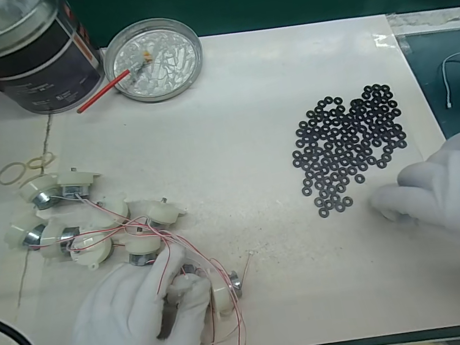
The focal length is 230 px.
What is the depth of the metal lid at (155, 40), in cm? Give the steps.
Endpoints: (103, 60), (202, 60)
True size ≈ 13.5 cm
Size in pixels = 202 - 103 = 99 px
Depth = focal length * true size / size in pixels = 230 * 13.5 / 99 = 31.4 cm
